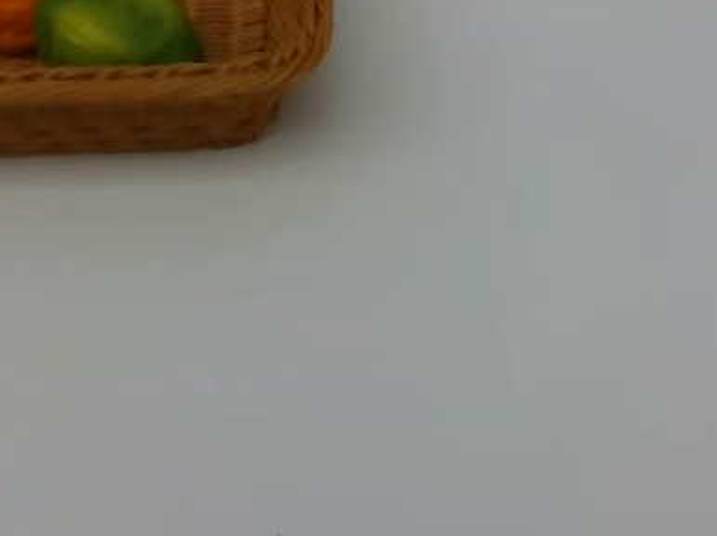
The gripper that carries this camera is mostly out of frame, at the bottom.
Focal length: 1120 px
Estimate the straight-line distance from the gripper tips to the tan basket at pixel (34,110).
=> 41.0 cm
